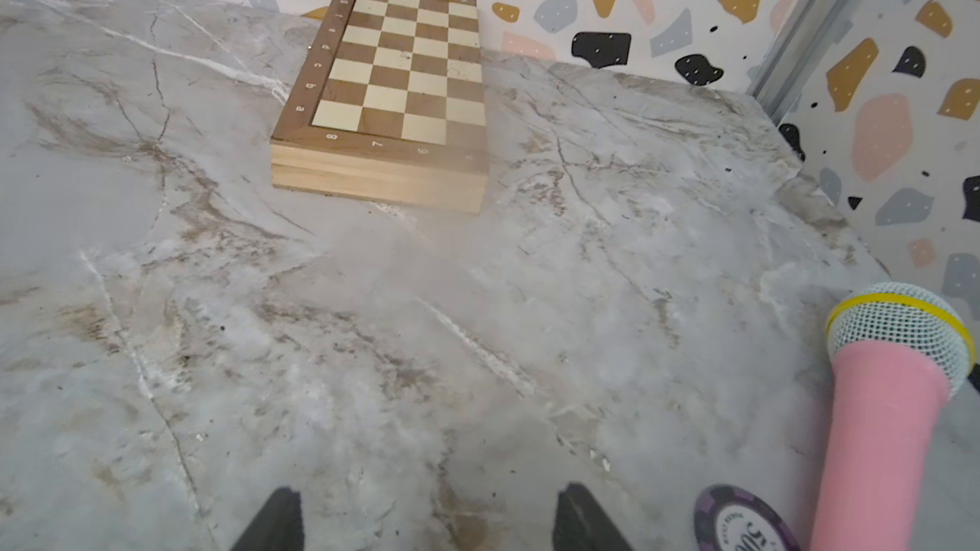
Looking down the gripper's axis, the fingertips are behind the toy microphone by 11.1 centimetres.
The lateral shift required before the jaws line up with the toy microphone is 20.2 centimetres to the right.
